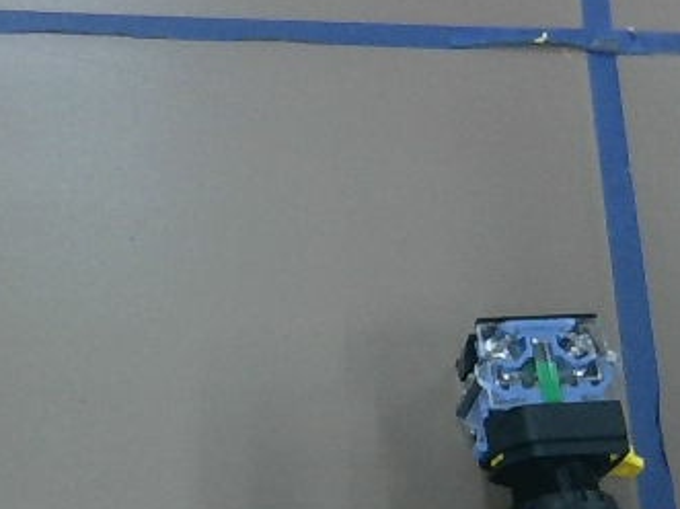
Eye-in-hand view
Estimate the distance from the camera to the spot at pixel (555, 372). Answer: 0.246 m
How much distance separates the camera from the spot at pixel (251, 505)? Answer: 0.250 m
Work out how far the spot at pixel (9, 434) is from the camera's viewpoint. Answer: 0.252 m
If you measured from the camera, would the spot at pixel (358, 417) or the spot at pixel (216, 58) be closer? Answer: the spot at pixel (358, 417)
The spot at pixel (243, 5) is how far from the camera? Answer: 0.326 m
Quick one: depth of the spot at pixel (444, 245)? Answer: 0.292 m
